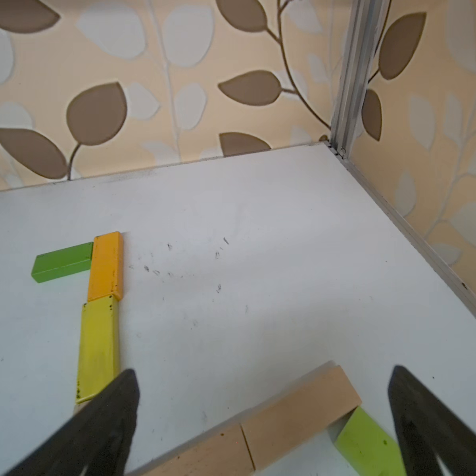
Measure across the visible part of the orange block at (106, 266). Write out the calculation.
True size ≈ 3.6 cm
Endpoints: (90, 266), (122, 267)
Size in the image = √((122 − 90)² + (267 − 266)²) = 32 px
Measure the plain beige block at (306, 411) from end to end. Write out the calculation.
True size ≈ 9.2 cm
Endpoints: (248, 448), (350, 384)
Size in the image = √((350 − 248)² + (448 − 384)²) = 120 px
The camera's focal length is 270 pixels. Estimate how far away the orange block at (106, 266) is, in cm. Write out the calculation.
Depth = focal length × true size ÷ size in the image = 270 × 3.6 ÷ 32 = 30.4 cm
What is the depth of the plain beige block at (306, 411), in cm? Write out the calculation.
Depth = focal length × true size ÷ size in the image = 270 × 9.2 ÷ 120 = 20.7 cm
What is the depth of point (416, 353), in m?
0.249
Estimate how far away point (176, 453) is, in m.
0.202
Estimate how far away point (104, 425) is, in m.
0.077
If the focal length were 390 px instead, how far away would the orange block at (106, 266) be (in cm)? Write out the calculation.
Depth = focal length × true size ÷ size in the image = 390 × 3.6 ÷ 32 = 43.9 cm
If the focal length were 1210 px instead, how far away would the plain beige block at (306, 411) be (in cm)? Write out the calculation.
Depth = focal length × true size ÷ size in the image = 1210 × 9.2 ÷ 120 = 92.8 cm
